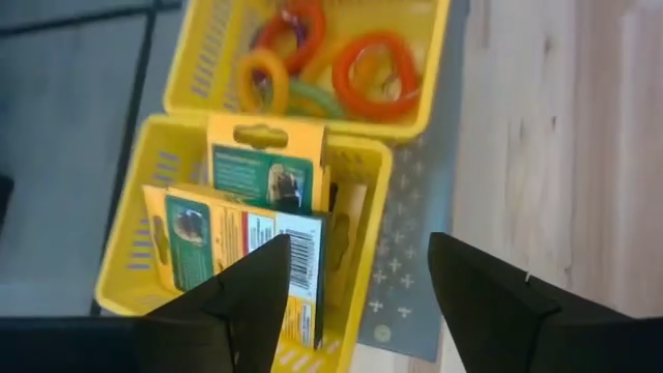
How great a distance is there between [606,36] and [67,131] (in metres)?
2.416

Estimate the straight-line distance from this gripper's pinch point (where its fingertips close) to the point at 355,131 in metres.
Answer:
0.070

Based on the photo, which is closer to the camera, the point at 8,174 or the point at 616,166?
the point at 616,166

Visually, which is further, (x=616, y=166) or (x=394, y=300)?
(x=616, y=166)

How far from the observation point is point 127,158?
1693mm

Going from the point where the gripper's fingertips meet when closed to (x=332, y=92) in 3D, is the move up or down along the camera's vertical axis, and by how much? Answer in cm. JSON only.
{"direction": "up", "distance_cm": 8.3}

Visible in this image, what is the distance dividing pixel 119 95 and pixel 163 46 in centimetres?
36.5

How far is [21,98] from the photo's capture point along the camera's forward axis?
2143mm

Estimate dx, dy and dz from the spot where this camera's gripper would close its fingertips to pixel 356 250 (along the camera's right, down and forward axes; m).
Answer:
(0.003, 0.016, 0.083)

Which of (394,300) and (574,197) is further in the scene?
(574,197)

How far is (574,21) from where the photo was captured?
0.312m

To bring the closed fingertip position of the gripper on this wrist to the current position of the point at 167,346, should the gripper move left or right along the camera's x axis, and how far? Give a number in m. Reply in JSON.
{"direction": "left", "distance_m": 0.030}

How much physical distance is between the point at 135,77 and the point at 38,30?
3.532 ft

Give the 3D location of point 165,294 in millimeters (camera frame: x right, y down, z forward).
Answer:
(-122, 76, 242)

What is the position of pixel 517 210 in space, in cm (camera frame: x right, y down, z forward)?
(16.9, 1.9, 30.6)

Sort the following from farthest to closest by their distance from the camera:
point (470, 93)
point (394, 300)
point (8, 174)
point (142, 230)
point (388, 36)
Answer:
1. point (8, 174)
2. point (470, 93)
3. point (142, 230)
4. point (388, 36)
5. point (394, 300)

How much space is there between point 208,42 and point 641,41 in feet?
1.180

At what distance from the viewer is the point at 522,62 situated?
32.3 cm

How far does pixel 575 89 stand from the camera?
0.304 meters

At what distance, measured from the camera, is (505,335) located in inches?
2.68

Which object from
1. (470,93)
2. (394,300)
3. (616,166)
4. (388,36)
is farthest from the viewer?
(470,93)

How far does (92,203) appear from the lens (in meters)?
1.739

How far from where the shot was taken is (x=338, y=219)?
19.9cm

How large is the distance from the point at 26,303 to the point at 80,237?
517 mm

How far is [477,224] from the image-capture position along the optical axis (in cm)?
31.7

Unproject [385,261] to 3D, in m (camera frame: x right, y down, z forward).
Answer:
(0.029, 0.040, 0.189)

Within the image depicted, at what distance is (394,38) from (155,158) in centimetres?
18.6
